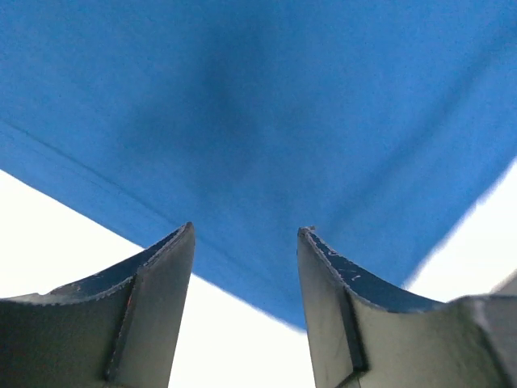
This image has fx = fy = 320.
| measured fingertip distance to the blue cloth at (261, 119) | 83 millimeters |
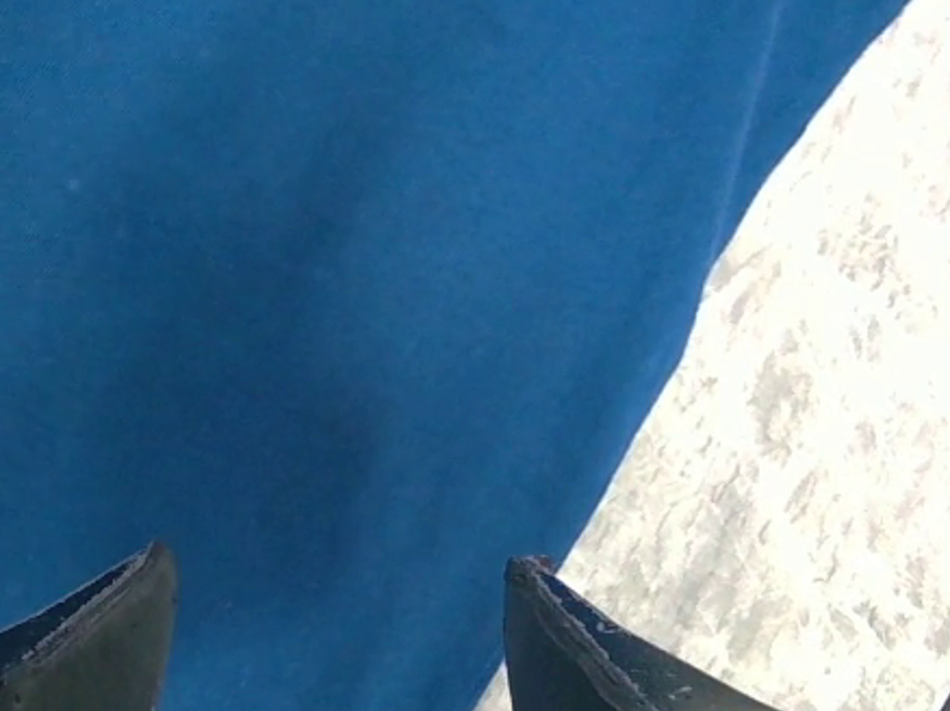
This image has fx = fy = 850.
| measured fingertip distance to the blue cloth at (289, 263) | 79 millimeters |
